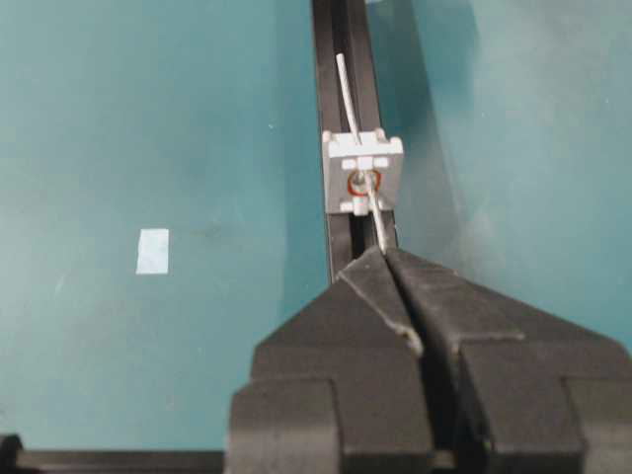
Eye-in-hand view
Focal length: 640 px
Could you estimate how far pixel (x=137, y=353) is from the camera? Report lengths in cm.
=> About 20.5 centimeters
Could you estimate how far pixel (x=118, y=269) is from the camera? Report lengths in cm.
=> About 22.1 centimeters
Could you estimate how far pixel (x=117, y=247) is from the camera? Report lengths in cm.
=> About 22.5 centimeters
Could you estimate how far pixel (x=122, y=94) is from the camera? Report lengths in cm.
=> About 26.1 centimeters
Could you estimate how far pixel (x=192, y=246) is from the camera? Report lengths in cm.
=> About 22.5 centimeters
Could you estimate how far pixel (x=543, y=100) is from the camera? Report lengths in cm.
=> About 25.5 centimeters
